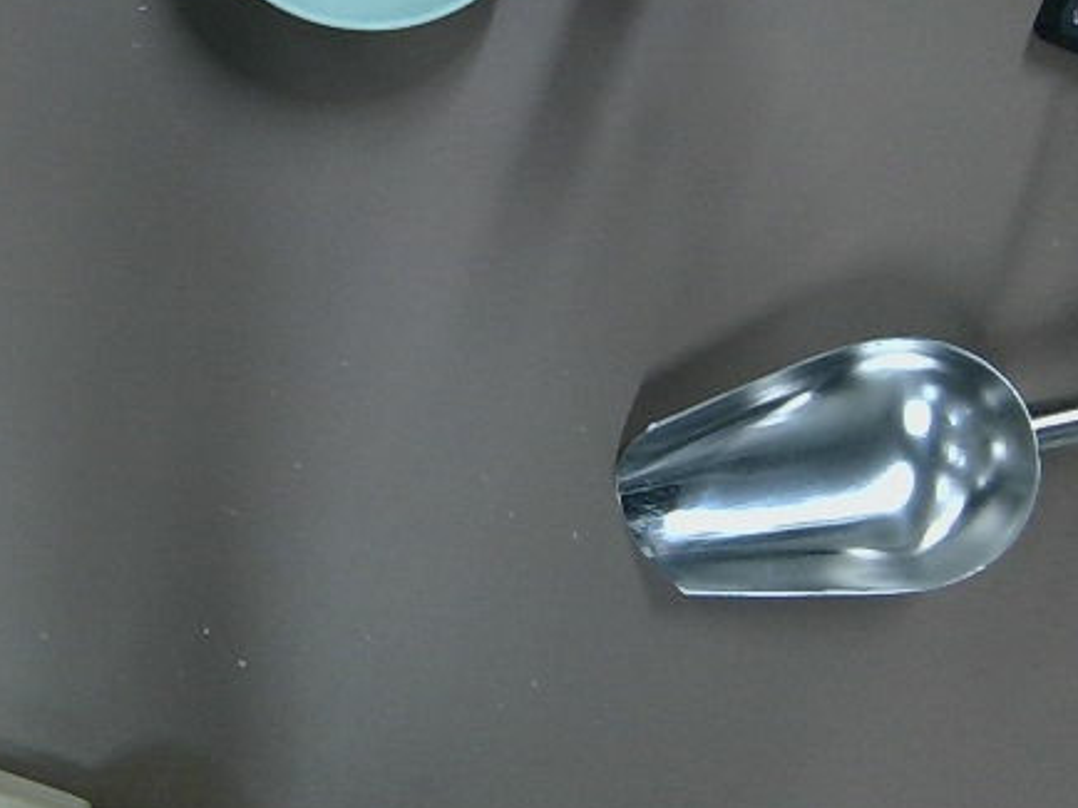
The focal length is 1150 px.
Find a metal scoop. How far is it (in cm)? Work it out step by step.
Location: (875, 466)
Endpoints: (888, 339), (894, 592)
Span in pixels = √((894 - 888)² + (592 - 339)²) = 253 px
Physical span ≈ 9.7 cm
Distance from the camera = focal length · physical span / span in pixels = 1150 · 9.7 / 253 = 44.1 cm
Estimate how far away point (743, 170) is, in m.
0.46
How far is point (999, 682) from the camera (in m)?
0.47
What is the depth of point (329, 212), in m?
0.45
